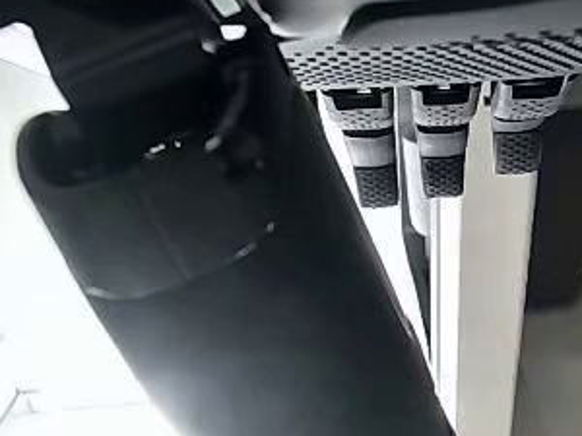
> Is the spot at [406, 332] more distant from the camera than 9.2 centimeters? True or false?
false
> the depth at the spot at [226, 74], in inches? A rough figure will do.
2 inches
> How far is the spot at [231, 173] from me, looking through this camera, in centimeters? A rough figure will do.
6 centimeters
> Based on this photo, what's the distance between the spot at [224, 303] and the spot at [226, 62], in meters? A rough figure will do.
0.02 meters
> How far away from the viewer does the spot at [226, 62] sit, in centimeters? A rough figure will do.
6 centimeters
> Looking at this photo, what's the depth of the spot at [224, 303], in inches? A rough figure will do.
2 inches
